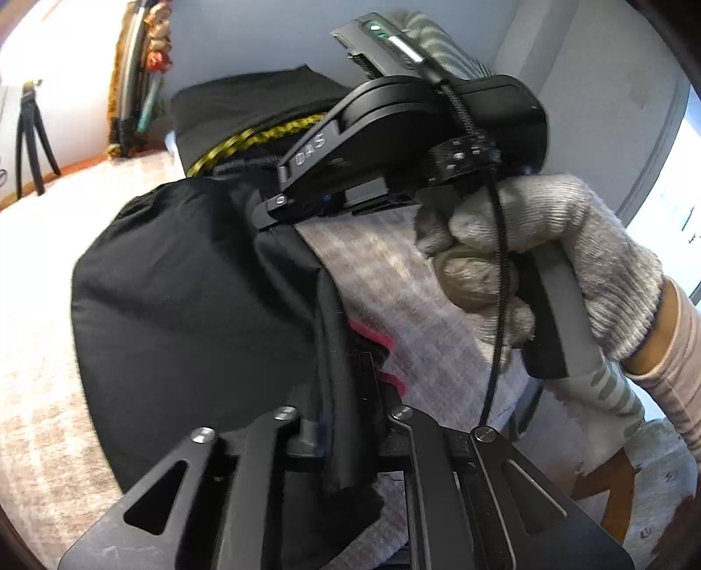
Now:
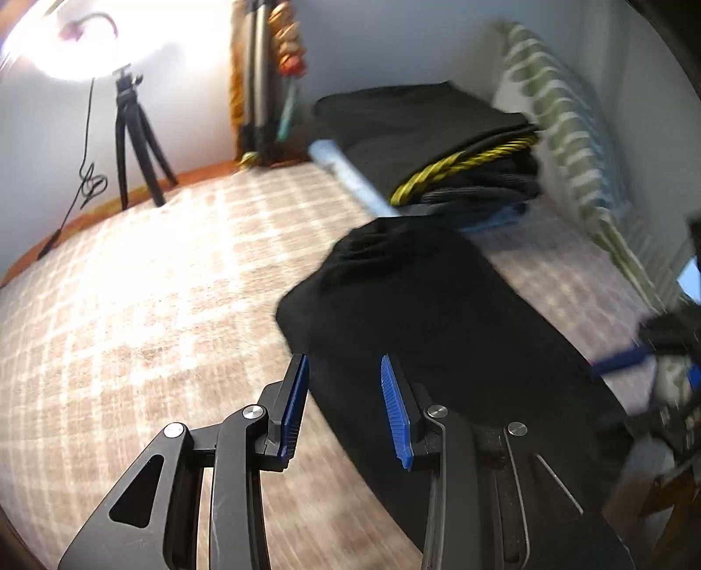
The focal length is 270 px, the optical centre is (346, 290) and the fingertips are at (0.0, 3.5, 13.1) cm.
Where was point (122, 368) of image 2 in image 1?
out of view
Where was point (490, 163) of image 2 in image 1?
[293, 135]
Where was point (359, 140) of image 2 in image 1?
[196, 125]
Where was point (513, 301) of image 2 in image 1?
[295, 261]
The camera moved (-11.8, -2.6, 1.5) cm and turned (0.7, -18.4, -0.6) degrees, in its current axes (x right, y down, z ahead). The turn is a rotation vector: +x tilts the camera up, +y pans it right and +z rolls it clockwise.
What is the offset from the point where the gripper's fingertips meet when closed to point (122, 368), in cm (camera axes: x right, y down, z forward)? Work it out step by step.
Match in image 1: out of view, so can't triangulate
Depth by eye ~ 14.4 cm
Right of the camera ~ -16.9 cm
Down from the camera ~ 5.9 cm
From the fingertips = (right, down, depth) - fingertips = (-16.9, 5.9, 14.4) - (0.0, 3.5, 13.1) = (-16.9, 2.4, 1.3) cm
Between the fingers? no
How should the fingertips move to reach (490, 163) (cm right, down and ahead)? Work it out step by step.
Match in image 1: (293, 135)
Lens distortion: too large to triangulate
Depth by eye ~ 23.0 cm
Right of the camera ~ 15.0 cm
Down from the camera ~ -13.3 cm
From the fingertips = (right, down, depth) - fingertips = (15.0, -13.3, 23.0) - (0.0, 3.5, 13.1) = (15.0, -16.8, 9.9) cm
Between the fingers? no
